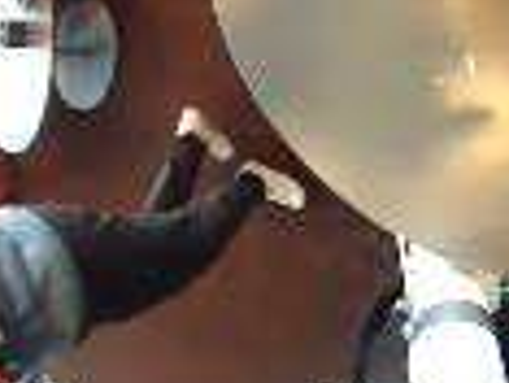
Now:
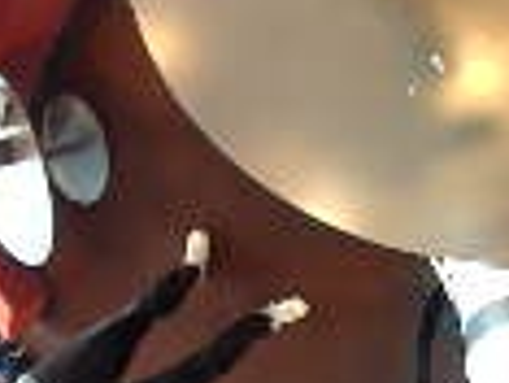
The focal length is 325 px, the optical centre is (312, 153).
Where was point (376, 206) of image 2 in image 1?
[373, 174]
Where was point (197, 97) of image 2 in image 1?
[236, 29]
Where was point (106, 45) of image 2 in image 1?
out of view
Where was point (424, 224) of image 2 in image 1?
[407, 211]
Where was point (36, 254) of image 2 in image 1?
[16, 143]
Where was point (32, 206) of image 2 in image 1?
[27, 95]
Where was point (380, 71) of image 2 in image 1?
[415, 60]
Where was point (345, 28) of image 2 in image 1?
[397, 11]
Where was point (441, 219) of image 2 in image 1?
[424, 212]
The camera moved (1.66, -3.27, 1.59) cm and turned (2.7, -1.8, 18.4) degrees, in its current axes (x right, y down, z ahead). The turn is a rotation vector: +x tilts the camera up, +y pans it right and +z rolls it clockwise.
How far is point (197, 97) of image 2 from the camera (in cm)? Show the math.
In image 1: (236, 29)
Lens distortion: too large to triangulate
Depth ≈ 37.0 cm
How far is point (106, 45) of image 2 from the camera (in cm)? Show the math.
In image 1: out of view, so can't triangulate
Depth ≈ 134.8 cm
